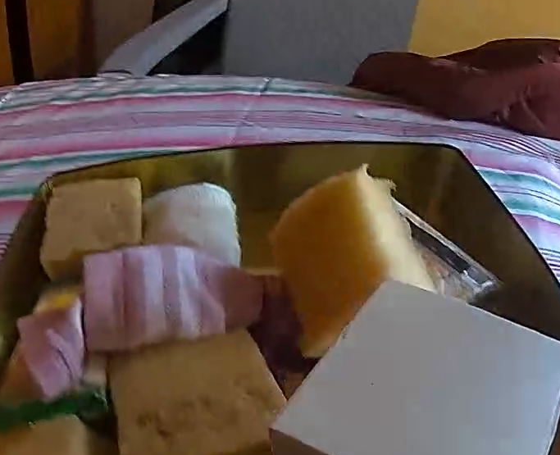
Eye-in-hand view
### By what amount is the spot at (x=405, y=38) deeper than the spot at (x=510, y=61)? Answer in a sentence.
Compared with the spot at (x=510, y=61), the spot at (x=405, y=38) is farther from the lens by 406 millimetres.

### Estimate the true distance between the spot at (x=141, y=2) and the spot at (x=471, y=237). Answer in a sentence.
From the spot at (x=141, y=2) to the spot at (x=471, y=237) it is 1307 millimetres.

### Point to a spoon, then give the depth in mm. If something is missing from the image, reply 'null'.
null

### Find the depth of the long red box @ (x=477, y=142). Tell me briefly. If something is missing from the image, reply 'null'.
null

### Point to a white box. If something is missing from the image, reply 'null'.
(x=432, y=431)

